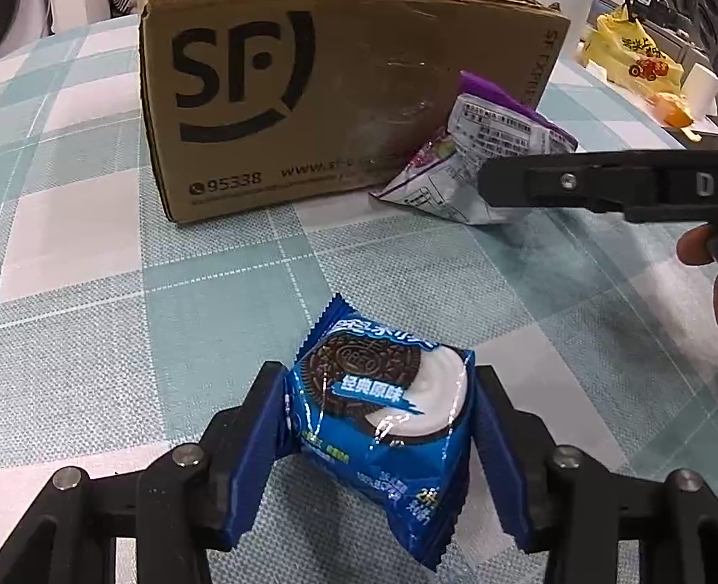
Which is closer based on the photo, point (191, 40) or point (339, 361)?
point (339, 361)

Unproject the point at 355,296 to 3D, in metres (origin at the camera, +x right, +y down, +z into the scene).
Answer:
(-0.002, 0.002, 0.204)

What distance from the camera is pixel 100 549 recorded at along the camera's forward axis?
0.201 ft

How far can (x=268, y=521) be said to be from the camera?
0.434ft

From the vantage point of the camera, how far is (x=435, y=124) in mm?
235

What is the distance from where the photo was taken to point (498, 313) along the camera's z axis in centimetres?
19.9

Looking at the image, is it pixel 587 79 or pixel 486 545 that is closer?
pixel 486 545

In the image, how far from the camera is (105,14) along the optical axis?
1.60 metres

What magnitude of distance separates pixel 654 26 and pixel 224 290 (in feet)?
5.51

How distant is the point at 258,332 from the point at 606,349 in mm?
172

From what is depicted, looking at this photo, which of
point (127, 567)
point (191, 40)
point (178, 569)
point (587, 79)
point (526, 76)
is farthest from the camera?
point (587, 79)

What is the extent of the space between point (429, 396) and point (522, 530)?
4.7 cm

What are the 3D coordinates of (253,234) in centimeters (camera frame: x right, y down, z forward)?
(-5.7, -3.1, 22.4)

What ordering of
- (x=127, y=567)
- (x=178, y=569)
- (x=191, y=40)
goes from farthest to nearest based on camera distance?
(x=191, y=40) → (x=127, y=567) → (x=178, y=569)

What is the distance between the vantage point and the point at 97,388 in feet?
0.51

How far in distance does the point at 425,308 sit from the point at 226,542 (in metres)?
0.15

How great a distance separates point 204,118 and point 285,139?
0.04 metres

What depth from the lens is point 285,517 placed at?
5.29 inches

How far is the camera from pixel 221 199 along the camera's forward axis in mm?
216

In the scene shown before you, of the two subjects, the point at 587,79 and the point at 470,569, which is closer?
the point at 470,569

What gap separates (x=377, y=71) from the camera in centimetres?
19.0

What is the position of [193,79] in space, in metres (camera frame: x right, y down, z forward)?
(-0.072, -0.089, 0.156)

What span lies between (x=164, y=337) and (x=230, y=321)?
0.104ft
